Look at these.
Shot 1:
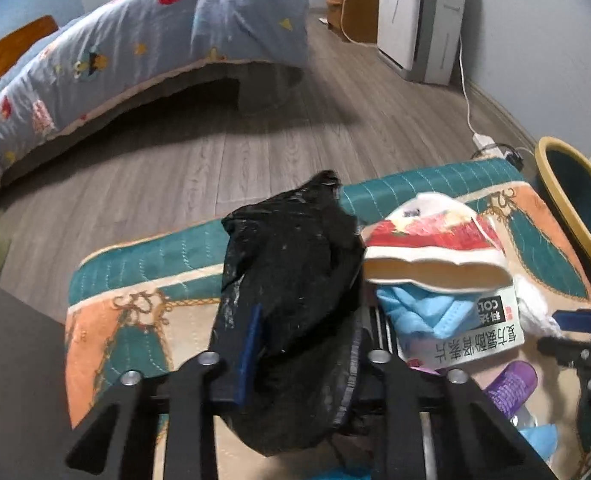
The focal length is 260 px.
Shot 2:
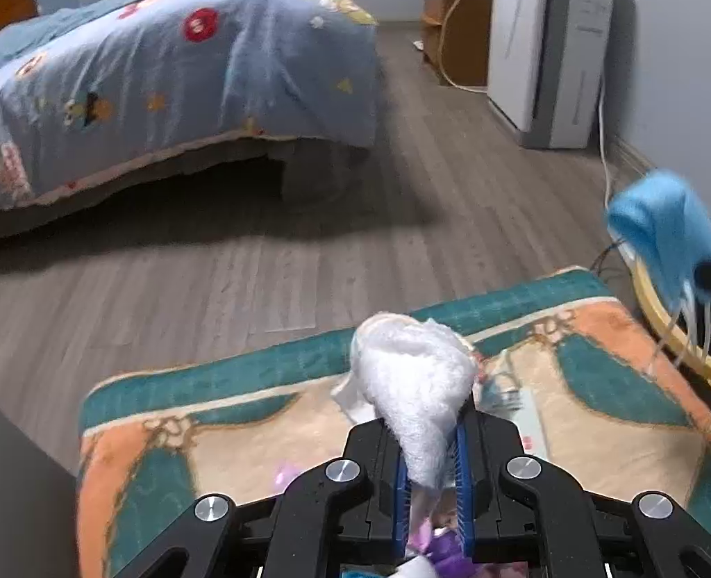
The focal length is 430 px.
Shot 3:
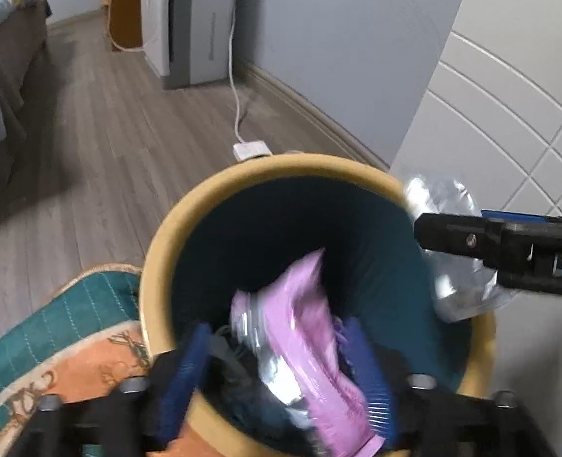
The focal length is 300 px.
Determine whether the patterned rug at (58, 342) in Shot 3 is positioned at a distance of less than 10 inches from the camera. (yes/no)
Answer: yes
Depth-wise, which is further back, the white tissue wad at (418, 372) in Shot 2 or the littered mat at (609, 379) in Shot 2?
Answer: the littered mat
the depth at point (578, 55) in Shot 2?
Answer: 36.5 inches
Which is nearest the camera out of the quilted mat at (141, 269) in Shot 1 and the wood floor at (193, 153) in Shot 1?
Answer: the quilted mat
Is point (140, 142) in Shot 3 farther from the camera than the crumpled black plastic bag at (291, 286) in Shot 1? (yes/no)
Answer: yes
